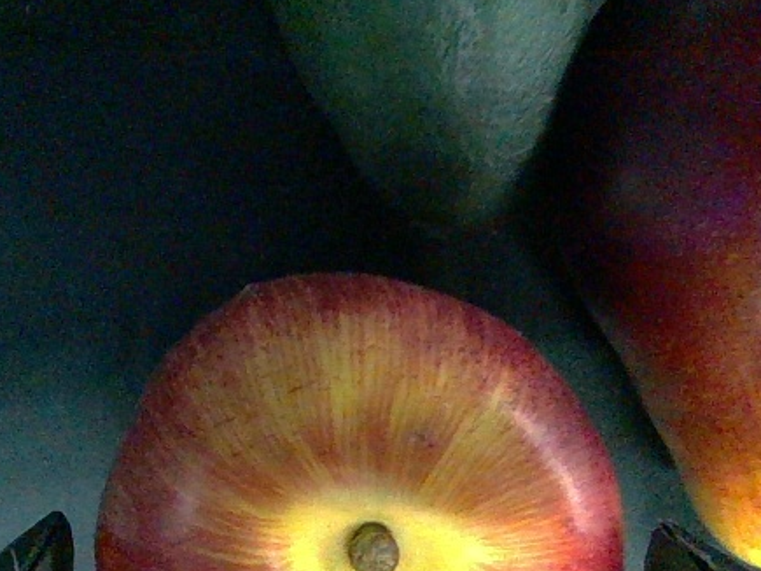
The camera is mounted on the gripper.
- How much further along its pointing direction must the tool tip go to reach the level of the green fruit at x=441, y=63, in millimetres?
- About 38 mm.
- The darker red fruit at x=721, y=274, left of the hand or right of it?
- For the darker red fruit at x=721, y=274, it's right.
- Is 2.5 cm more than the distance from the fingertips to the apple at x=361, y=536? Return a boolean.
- true
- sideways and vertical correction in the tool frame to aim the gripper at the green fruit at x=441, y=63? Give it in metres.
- Move 0.013 m to the right and 0.060 m up.
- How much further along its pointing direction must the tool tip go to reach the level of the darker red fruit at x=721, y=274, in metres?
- Around 0.027 m to go.
